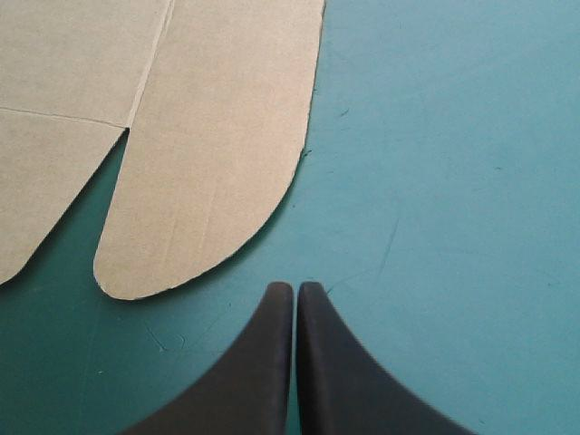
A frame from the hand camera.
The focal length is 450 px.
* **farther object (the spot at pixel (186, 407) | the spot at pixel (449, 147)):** the spot at pixel (449, 147)
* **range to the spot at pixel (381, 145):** 8.7 in
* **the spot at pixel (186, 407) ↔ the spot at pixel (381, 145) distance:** 7.0 in
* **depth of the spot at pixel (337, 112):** 9.1 in
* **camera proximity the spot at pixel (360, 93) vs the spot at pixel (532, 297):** the spot at pixel (532, 297)
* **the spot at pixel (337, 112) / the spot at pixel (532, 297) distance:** 4.8 in
